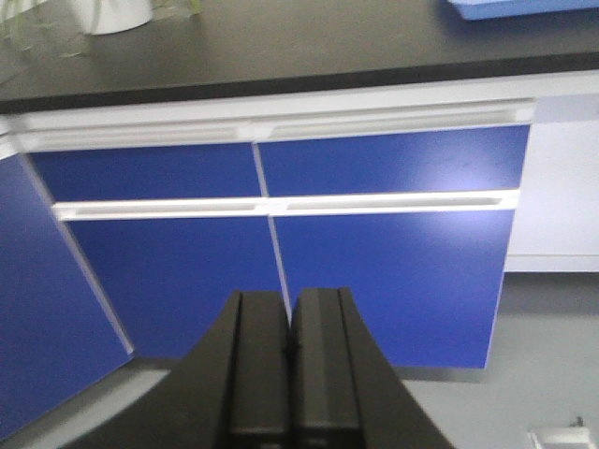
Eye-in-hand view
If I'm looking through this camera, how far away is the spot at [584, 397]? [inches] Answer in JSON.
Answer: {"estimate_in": 39.6}
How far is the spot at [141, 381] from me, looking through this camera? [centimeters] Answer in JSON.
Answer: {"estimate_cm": 116.7}
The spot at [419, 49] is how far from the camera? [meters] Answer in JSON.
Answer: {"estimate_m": 0.616}
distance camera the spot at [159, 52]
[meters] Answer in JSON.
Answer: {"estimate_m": 0.759}
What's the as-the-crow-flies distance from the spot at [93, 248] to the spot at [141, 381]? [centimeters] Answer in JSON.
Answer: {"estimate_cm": 44.5}
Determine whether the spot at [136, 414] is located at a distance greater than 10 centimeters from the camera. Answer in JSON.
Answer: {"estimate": false}
